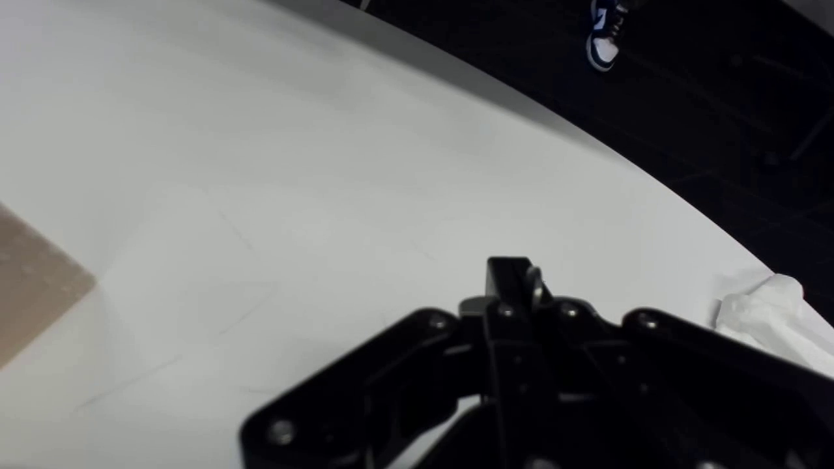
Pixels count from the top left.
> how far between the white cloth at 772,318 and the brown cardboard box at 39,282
around 394 millimetres
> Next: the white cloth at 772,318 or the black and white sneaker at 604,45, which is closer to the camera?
the white cloth
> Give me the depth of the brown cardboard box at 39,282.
around 142 millimetres
